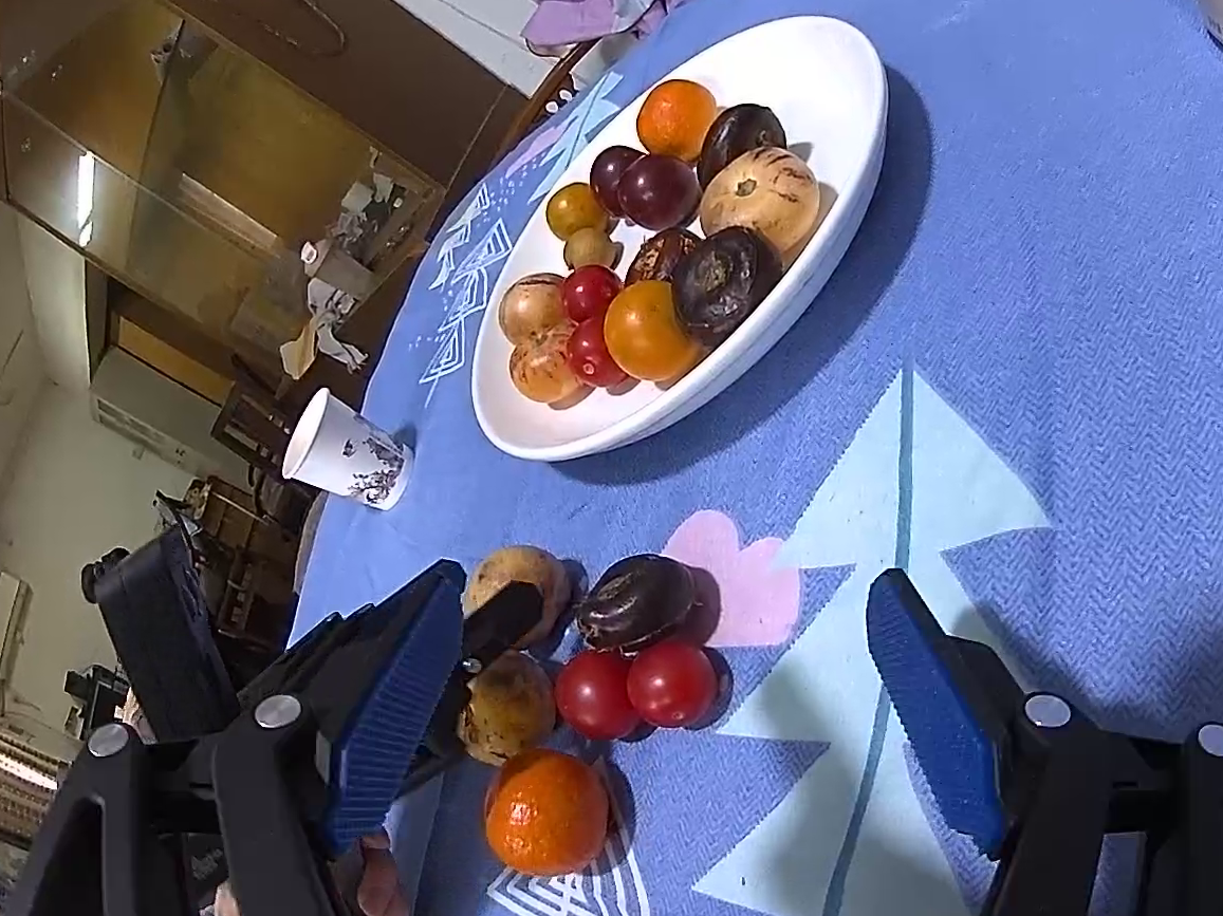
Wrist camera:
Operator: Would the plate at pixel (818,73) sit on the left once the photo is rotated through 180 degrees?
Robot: yes
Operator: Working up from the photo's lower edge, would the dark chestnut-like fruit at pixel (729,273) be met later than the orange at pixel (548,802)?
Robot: yes
